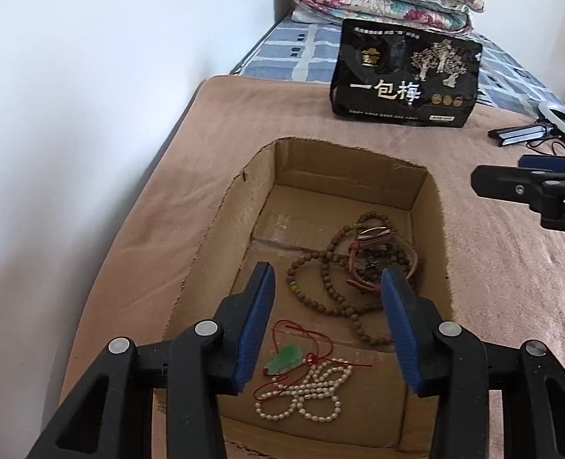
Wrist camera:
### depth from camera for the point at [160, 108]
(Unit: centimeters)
37.4 cm

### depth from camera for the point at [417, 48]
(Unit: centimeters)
33.9 cm

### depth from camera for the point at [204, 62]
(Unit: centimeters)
47.4 cm

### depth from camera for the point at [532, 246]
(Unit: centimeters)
26.2 cm

